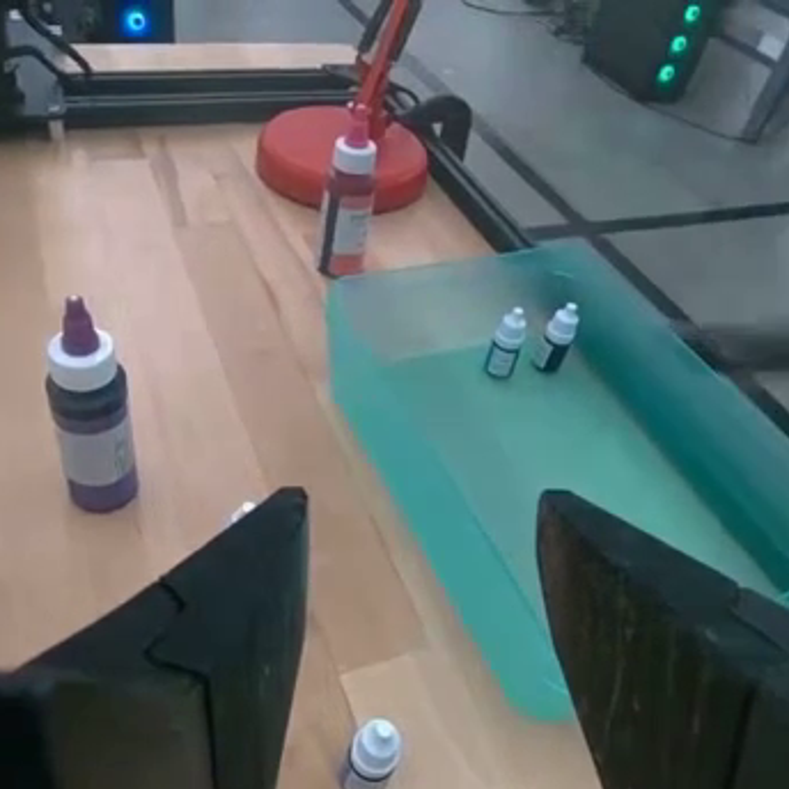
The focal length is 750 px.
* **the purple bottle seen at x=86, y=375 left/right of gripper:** left
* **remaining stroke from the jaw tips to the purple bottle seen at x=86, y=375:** 8 inches
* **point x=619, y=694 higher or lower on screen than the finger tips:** lower
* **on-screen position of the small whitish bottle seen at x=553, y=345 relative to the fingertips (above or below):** above
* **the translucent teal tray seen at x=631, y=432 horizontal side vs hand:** right
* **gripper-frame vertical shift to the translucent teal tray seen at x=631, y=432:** 5 inches down
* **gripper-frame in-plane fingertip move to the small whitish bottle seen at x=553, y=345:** 5 inches right, 3 inches down
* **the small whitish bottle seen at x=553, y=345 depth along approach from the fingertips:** 14 inches
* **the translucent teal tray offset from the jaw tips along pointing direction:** 13 inches
